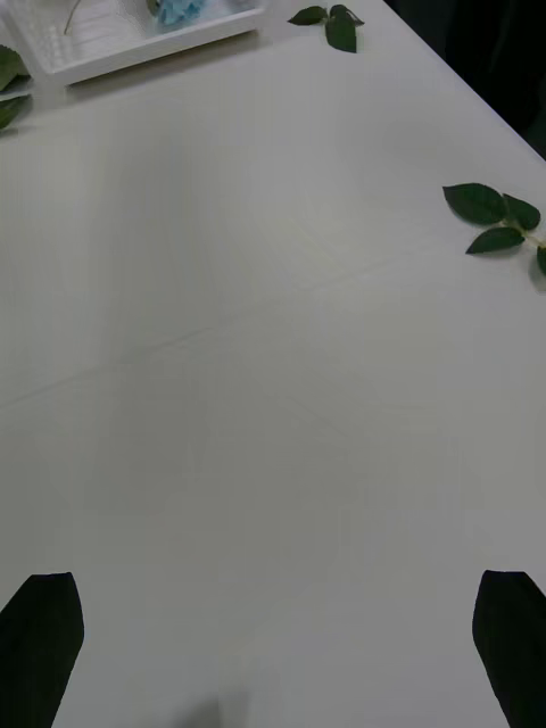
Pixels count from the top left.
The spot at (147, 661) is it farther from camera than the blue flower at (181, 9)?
no
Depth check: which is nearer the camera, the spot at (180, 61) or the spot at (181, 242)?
spot at (181, 242)
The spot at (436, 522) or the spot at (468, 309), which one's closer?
spot at (436, 522)
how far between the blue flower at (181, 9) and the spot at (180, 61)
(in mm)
89
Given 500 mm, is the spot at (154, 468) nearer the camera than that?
yes
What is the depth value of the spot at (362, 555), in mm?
345
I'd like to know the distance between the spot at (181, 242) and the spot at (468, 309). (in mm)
311
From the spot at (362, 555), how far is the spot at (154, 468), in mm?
188
